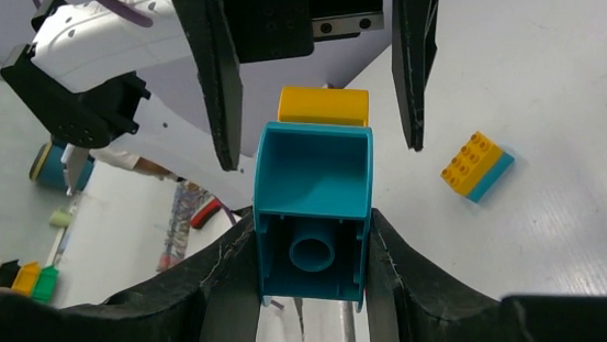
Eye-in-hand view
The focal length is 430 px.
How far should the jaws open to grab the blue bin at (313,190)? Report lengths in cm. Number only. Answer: 3.3
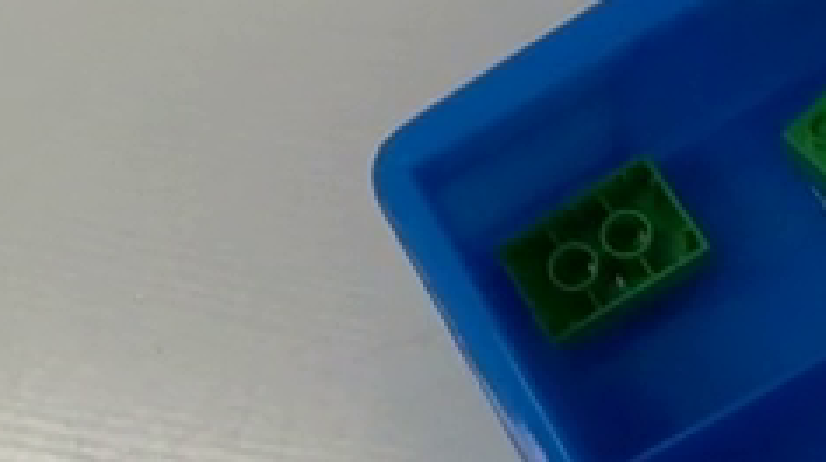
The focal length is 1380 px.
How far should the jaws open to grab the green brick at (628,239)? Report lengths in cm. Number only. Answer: 3.2
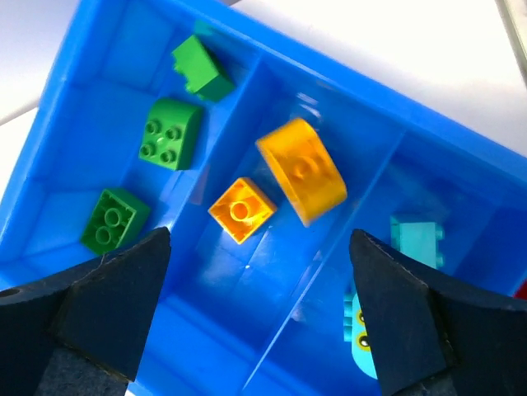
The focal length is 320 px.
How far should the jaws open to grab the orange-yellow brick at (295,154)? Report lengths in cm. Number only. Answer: 3.3
